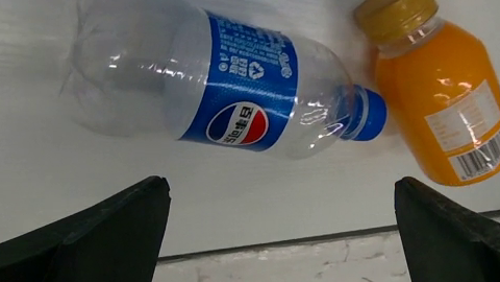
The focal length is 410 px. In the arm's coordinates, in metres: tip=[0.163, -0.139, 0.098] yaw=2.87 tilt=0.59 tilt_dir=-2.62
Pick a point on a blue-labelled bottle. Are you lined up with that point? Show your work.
Blue-labelled bottle: pixel (264, 92)
Where the gripper would land: (251, 142)
Gap right in the image ~ 0.006 m
Gap up in the image ~ 0.022 m
Image right, in the arm's axes = (cos(yaw), sin(yaw)) = (cos(2.87), sin(2.87)) = (-0.963, 0.268)
Image up, in the arm's axes = (-sin(yaw), cos(yaw)) = (-0.268, -0.963)
Move = gap right * image right + gap up * image up = 0.006 * (-0.963, 0.268) + 0.022 * (-0.268, -0.963) = (-0.012, -0.020) m
Goal = tip + move = (0.163, -0.139) + (-0.012, -0.020) = (0.151, -0.159) m
Distance to move = sqrt((-0.012)**2 + (-0.020)**2) = 0.023 m
Lined up (within 0.02 m)? 0.023 >= 0.02, so no
